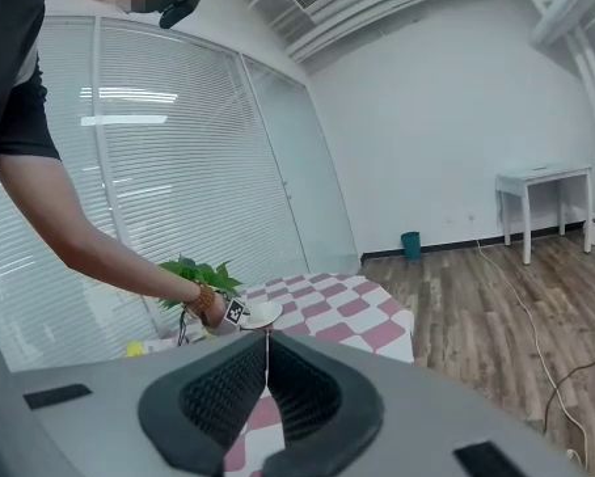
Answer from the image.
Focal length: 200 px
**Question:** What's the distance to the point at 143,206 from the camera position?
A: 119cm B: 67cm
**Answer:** B

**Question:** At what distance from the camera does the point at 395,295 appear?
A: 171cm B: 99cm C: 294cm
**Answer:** A

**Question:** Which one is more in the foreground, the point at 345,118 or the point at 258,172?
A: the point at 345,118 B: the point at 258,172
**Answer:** B

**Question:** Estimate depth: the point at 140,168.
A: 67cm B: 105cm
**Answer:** A

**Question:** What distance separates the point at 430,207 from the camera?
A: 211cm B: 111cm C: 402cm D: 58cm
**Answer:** A

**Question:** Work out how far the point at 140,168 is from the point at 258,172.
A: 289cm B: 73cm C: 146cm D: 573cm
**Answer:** B

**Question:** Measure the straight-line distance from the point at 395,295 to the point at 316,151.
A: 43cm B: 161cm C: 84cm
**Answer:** B

